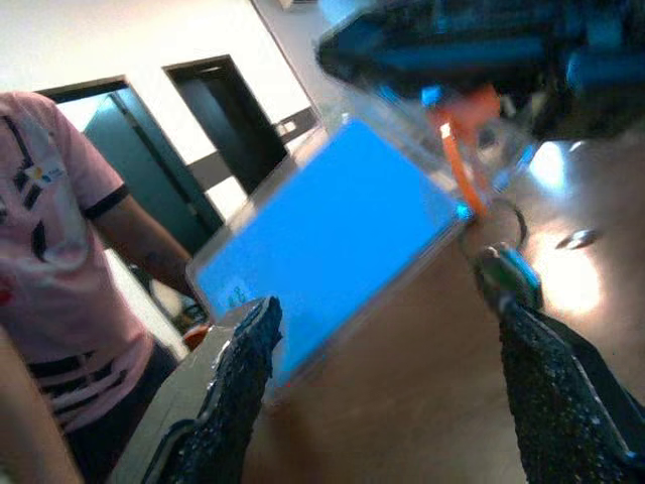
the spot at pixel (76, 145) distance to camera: 702 millimetres.
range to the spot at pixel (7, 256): 597 millimetres.
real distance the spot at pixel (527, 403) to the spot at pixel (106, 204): 778 millimetres.
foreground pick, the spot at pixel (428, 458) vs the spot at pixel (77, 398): The spot at pixel (428, 458).
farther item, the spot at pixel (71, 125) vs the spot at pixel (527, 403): The spot at pixel (71, 125).
